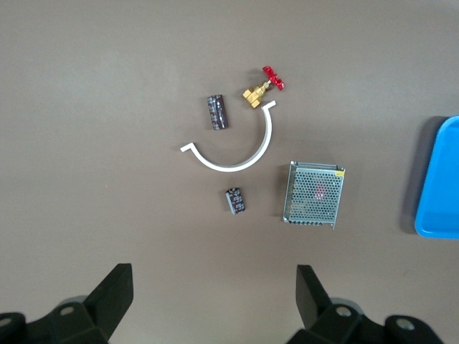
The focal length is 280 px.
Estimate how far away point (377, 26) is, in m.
0.525
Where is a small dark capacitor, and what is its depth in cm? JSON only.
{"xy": [236, 200], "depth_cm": 55.3}
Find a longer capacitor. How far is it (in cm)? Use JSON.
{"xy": [218, 112], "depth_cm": 51.0}
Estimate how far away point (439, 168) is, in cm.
60.1
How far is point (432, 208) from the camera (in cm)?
62.3
